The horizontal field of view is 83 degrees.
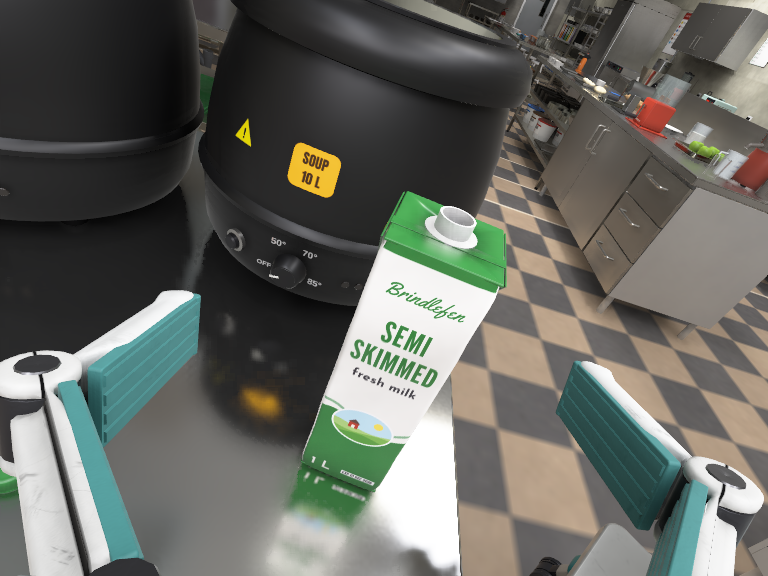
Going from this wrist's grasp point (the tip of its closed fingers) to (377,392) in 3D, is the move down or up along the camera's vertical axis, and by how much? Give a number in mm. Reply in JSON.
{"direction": "down", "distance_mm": 42}

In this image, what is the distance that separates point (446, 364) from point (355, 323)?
0.194ft

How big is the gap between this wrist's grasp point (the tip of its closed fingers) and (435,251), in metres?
0.076

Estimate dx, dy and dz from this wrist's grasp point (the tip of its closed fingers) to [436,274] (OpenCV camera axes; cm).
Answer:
(2.6, -3.3, 5.5)

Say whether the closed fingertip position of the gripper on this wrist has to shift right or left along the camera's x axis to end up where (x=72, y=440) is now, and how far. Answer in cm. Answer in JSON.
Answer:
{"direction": "left", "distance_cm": 6.1}

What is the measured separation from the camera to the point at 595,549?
2.318ft

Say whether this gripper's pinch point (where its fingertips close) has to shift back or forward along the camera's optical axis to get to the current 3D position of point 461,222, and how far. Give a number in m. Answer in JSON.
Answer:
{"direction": "forward", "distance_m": 0.082}

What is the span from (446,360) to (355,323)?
0.058 meters

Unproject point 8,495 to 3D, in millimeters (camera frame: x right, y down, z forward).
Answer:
(-237, 131, 274)

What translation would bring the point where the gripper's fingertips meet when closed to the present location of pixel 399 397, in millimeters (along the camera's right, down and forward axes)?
(9, 45, 111)

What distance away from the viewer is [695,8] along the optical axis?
22.610 feet

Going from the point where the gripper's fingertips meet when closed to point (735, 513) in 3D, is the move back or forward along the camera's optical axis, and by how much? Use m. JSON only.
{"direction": "back", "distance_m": 0.064}

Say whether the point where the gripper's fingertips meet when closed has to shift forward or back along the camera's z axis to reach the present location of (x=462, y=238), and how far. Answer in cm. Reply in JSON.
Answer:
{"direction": "forward", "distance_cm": 6.8}

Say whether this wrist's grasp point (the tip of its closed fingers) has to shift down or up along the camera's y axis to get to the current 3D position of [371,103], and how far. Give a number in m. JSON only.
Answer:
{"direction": "up", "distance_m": 0.176}

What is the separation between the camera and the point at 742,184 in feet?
7.079

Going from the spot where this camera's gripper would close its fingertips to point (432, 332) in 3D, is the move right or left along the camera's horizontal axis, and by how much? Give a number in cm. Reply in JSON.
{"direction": "right", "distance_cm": 2.6}

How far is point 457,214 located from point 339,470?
0.221 m

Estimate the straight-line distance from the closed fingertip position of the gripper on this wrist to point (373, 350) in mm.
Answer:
95

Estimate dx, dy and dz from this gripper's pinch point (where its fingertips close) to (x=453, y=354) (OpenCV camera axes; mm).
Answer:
(39, 12, 82)

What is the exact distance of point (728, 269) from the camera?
2226 mm
